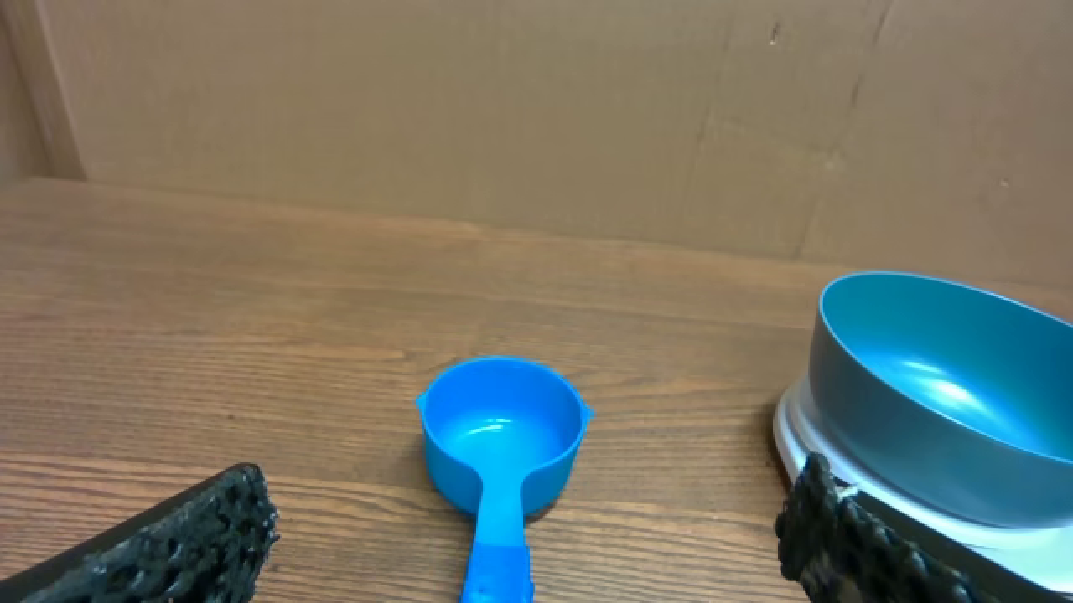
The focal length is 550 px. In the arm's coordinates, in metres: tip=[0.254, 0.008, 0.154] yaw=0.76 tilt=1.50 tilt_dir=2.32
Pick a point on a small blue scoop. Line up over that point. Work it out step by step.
Small blue scoop: pixel (500, 448)
Spot straight below the gripper: below the image
Error right in the image ≈ -0.001 m
Error up in the image ≈ 0.170 m
Image right, in the arm's axes = (cos(yaw), sin(yaw)) = (cos(0.76), sin(0.76)) = (0.725, 0.689)
Image up, in the arm's axes = (-sin(yaw), cos(yaw)) = (-0.689, 0.725)
Move = error right × image right + error up × image up = -0.001 × (0.725, 0.689) + 0.170 × (-0.689, 0.725) = (-0.118, 0.123) m
New position = tip + move = (0.254, 0.008) + (-0.118, 0.123) = (0.136, 0.131) m
Distance to move = √((-0.118)² + 0.123²) = 0.170 m
Already lined up (within 0.02 m)? 0.170 ≥ 0.02, so no
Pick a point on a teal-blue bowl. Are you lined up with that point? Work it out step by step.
Teal-blue bowl: pixel (956, 377)
Spot straight below the gripper: below the image
Error right in the image ≈ 0.288 m
Error up in the image ≈ 0.213 m
Image right, in the arm's axes = (cos(yaw), sin(yaw)) = (cos(0.76), sin(0.76)) = (0.725, 0.689)
Image up, in the arm's axes = (-sin(yaw), cos(yaw)) = (-0.689, 0.725)
Move = error right × image right + error up × image up = 0.288 × (0.725, 0.689) + 0.213 × (-0.689, 0.725) = (0.062, 0.353) m
New position = tip + move = (0.254, 0.008) + (0.062, 0.353) = (0.316, 0.361) m
Distance to move = √(0.062² + 0.353²) = 0.358 m
Lined up (within 0.02 m)? 0.358 ≥ 0.02, so no
